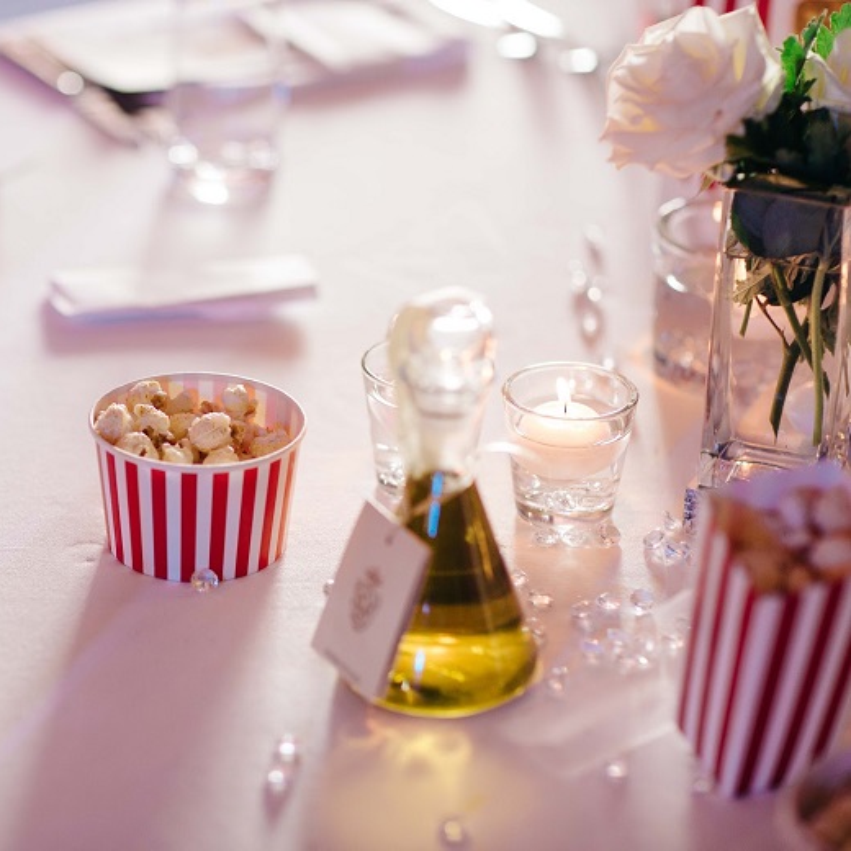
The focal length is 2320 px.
Operator: How much length does the paper tag on bottle have?
Robot: Around 6.5 centimeters.
Operator: need distance the red and white striped cup at column 763, row 671 to the paper tag on bottle at column 372, row 601
Robot: Around 14.4 centimeters.
Operator: Which one is farther, camera-wise: the red and white striped cup at column 763, row 671 or the striped paper popcorn cup at column 200, row 495?
Robot: The striped paper popcorn cup.
Operator: Figure out the length of the folded white napkin at column 184, row 288.
Robot: Around 14.1 centimeters.
Operator: Compared to 20 centimeters, is the striped paper popcorn cup at column 200, row 495 wider? True or false?
Robot: False.
Operator: Estimate the camera's range to the folded white napkin at column 184, row 288.
Robot: Around 123.3 centimeters.
